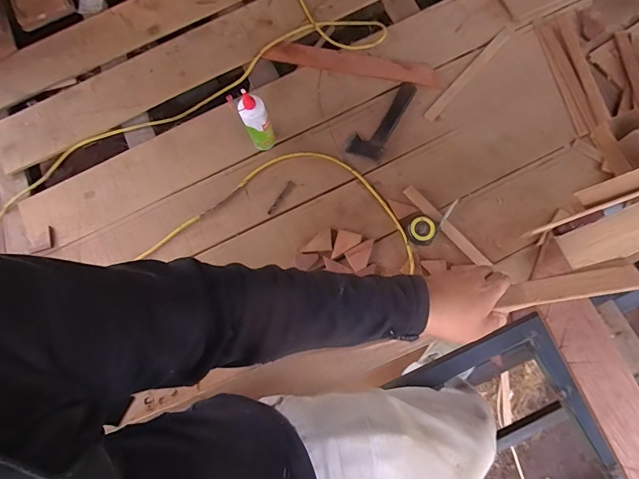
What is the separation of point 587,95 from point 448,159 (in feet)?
1.419

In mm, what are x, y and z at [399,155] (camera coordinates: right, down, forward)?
(225, -238, 1132)

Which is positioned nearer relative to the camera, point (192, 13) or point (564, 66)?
point (564, 66)

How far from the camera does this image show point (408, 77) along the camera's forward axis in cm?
117.3

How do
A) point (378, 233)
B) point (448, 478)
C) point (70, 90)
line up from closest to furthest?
point (448, 478) → point (378, 233) → point (70, 90)

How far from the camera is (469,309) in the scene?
42.5 centimetres

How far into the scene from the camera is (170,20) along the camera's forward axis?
126.4 cm

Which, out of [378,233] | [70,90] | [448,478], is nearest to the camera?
[448,478]

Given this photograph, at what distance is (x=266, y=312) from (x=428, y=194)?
0.814 meters

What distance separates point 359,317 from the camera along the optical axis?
399mm

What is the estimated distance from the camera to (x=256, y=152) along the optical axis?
3.811 ft

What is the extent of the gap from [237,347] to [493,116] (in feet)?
3.468

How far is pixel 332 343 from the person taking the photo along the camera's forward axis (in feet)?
1.345

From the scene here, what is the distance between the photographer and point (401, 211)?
1.082m

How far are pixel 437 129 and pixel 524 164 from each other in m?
0.255

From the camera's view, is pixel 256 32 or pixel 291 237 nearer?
pixel 291 237

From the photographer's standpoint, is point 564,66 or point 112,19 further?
point 112,19

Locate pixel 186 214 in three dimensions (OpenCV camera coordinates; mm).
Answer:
(-372, -69, 1127)

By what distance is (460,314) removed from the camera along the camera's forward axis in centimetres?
42.3

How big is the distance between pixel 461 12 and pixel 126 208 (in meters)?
1.151

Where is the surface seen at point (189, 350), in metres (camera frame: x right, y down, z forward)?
(-0.107, 0.092, 0.331)

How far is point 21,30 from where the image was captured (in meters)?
1.287

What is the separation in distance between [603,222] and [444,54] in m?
0.826
